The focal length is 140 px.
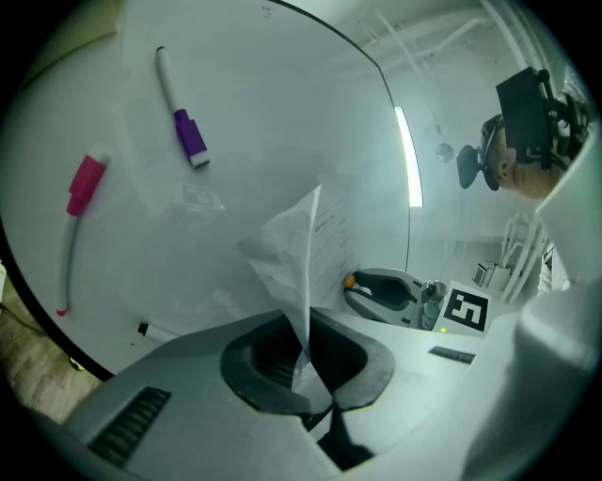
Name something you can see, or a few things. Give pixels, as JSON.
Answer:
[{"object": "paper", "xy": [303, 246]}, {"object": "pink-capped marker", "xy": [81, 193]}, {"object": "purple-capped marker", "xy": [183, 120]}]

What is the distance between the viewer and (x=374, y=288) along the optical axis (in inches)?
8.63

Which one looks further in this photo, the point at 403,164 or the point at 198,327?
the point at 403,164

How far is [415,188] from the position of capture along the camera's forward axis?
1365 mm

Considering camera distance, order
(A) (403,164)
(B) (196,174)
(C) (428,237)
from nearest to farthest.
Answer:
(B) (196,174), (A) (403,164), (C) (428,237)

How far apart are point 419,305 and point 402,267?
0.62 meters

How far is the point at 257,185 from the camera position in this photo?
0.355 feet

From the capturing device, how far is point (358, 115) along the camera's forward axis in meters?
0.20

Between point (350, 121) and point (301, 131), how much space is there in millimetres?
123

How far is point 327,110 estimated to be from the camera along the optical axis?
0.481 feet

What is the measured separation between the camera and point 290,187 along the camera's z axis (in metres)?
0.13

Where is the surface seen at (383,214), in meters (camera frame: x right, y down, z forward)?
(0.200, -0.063, 0.310)

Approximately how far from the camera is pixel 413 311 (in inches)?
6.00

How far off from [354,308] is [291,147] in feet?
0.72

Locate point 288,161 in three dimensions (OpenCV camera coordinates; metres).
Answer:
(-0.011, -0.075, 0.123)

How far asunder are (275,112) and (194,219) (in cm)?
11.8

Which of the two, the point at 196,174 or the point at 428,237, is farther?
the point at 428,237

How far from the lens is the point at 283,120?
0.11 metres
